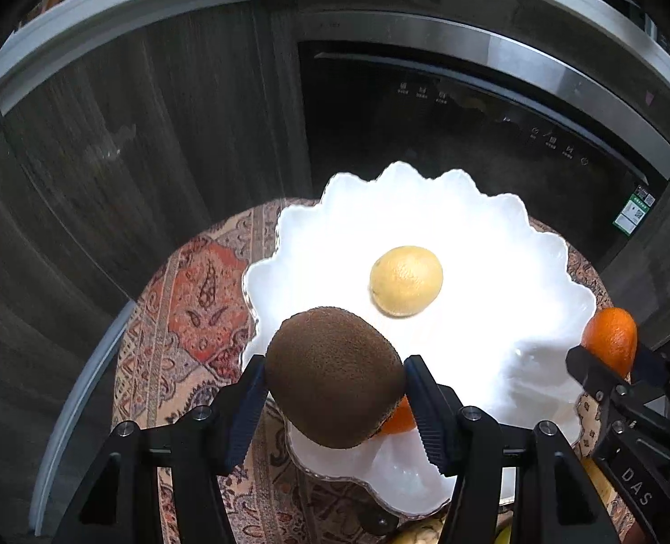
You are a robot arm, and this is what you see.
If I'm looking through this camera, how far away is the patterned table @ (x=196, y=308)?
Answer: 0.248 metres
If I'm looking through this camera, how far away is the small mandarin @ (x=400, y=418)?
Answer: 0.155 metres
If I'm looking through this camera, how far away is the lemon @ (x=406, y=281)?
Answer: 0.198 metres
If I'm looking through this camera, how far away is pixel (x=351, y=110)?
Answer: 0.387 metres
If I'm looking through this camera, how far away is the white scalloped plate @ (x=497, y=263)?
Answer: 0.242 metres
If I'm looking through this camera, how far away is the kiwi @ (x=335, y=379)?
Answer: 0.088 metres
